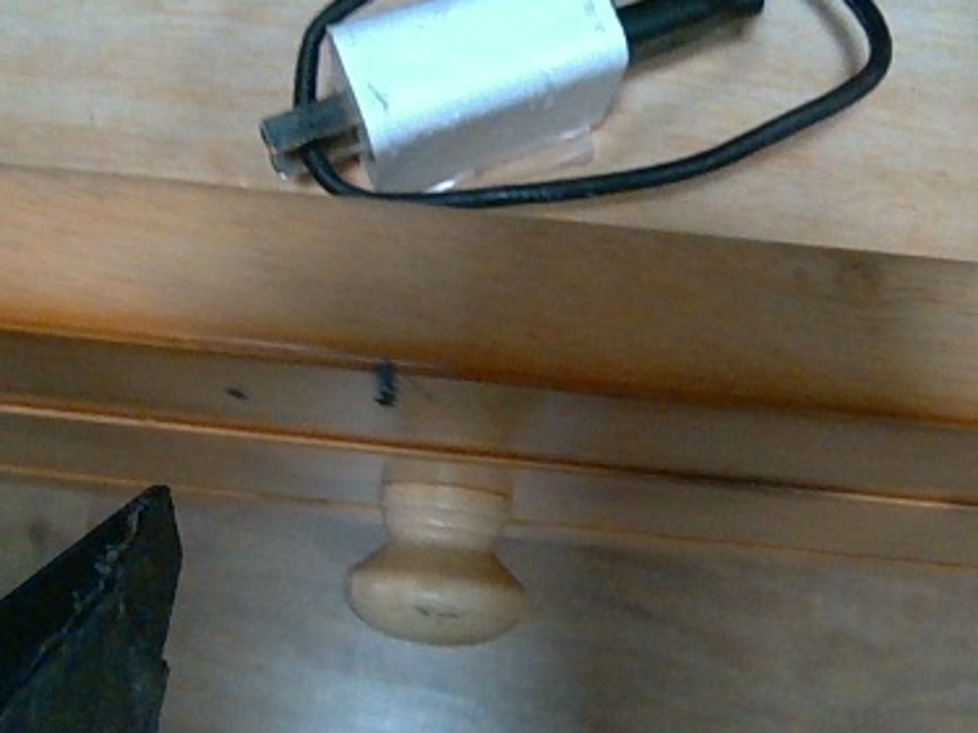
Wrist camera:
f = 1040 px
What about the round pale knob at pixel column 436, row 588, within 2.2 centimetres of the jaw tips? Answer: no
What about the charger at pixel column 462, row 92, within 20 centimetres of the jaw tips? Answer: yes
